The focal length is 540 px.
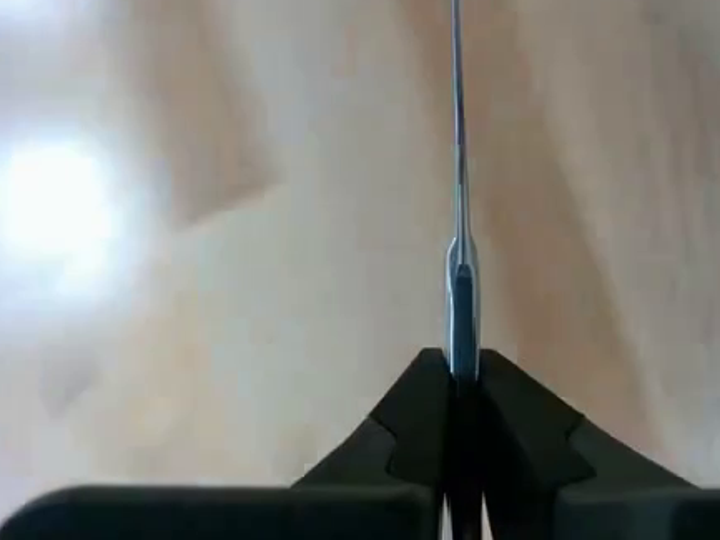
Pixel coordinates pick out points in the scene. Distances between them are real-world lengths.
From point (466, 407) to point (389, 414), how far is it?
0.02m

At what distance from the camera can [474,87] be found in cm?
15.5

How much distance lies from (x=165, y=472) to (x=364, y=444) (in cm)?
16.9

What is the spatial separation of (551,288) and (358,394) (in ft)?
0.23

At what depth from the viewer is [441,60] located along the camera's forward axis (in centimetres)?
15.8

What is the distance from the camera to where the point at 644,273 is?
0.452 ft

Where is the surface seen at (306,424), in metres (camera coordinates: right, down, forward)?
(-0.017, 0.052, 0.183)

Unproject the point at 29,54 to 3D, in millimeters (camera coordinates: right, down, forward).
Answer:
(-130, -85, 226)

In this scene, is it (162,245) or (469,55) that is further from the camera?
(162,245)

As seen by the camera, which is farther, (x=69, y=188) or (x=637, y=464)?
(x=69, y=188)

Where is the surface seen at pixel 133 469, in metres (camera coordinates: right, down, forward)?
(-0.086, 0.077, 0.215)

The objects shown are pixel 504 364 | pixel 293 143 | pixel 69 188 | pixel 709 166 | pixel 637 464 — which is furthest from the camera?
pixel 69 188

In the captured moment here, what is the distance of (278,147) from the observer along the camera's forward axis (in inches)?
7.17

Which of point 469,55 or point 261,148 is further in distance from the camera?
point 261,148

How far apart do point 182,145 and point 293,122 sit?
45mm

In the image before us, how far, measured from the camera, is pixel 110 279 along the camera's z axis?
21.5 cm

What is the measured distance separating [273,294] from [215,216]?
0.115 feet

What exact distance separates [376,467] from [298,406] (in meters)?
0.13

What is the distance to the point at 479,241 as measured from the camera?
15.5cm

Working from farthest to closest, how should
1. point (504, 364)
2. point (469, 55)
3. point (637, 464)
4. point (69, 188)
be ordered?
point (69, 188) > point (469, 55) > point (504, 364) > point (637, 464)

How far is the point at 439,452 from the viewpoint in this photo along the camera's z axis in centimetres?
6.4

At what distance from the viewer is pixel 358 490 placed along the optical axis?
3.5 cm

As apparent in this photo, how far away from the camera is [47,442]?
0.766 feet
